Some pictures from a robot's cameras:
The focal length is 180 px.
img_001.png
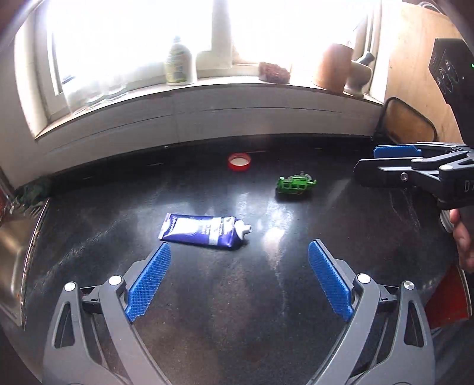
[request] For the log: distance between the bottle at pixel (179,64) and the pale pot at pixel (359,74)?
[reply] about 46.6cm
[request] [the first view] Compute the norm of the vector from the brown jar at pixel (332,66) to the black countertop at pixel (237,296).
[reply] about 52.5cm
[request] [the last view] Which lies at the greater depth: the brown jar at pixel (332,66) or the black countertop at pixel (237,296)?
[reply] the brown jar
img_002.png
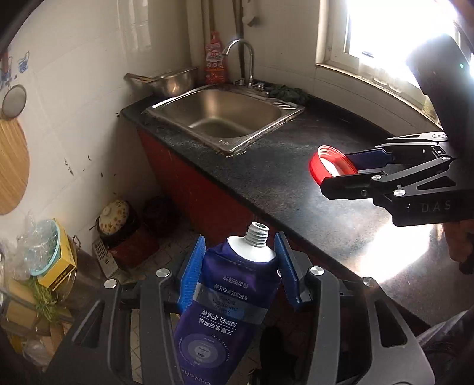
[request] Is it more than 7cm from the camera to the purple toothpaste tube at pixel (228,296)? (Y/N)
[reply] Y
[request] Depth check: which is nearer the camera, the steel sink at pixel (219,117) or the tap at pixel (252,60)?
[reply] the tap
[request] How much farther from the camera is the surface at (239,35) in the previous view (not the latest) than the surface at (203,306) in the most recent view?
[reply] 23.3cm
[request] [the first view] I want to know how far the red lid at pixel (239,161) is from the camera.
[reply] about 40.7cm
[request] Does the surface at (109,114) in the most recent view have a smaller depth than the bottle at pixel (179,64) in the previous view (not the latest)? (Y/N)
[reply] N
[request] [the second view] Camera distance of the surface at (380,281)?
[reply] about 20.7cm
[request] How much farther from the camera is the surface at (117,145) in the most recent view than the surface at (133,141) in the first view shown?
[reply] 40.5cm
